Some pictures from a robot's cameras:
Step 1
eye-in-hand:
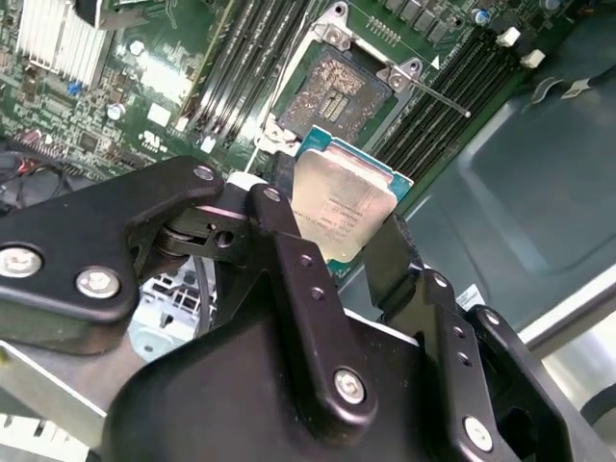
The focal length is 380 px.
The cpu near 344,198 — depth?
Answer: Around 0.147 m
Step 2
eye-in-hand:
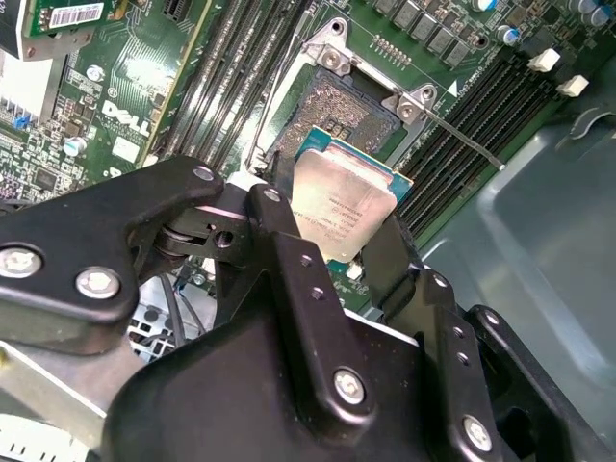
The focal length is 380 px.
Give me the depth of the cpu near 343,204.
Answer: Around 0.149 m
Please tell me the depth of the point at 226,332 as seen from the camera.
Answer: Around 0.069 m
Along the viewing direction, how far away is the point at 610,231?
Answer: Around 0.148 m
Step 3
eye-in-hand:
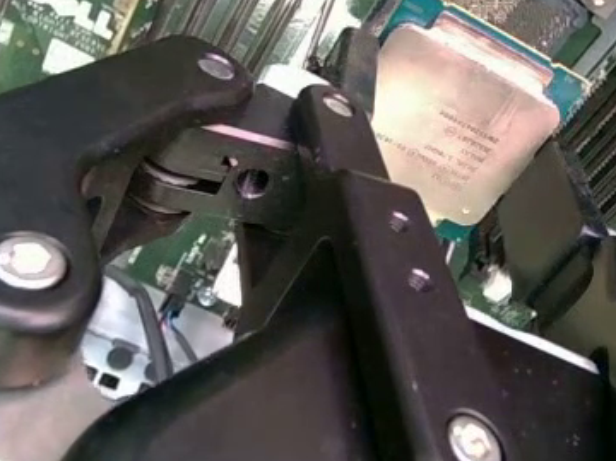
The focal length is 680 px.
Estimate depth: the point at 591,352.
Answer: Around 0.098 m
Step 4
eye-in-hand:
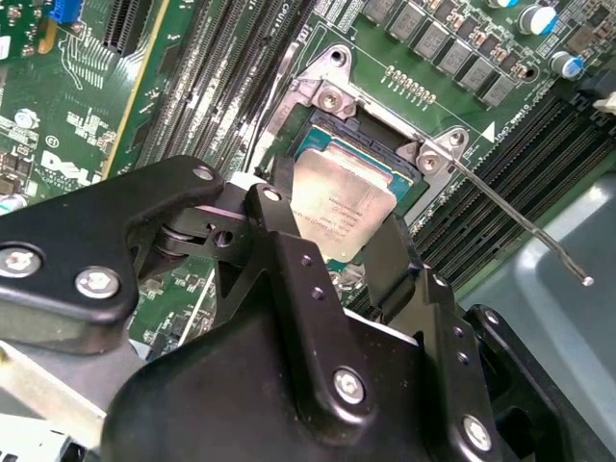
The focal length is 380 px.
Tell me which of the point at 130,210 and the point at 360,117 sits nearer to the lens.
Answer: The point at 130,210
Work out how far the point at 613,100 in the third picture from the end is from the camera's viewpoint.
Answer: Around 0.173 m
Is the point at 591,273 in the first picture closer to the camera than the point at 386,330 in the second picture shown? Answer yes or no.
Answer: No
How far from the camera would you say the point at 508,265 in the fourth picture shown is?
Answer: Around 0.180 m
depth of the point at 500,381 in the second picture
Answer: Around 0.100 m
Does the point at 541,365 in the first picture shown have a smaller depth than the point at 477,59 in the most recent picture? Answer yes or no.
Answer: Yes
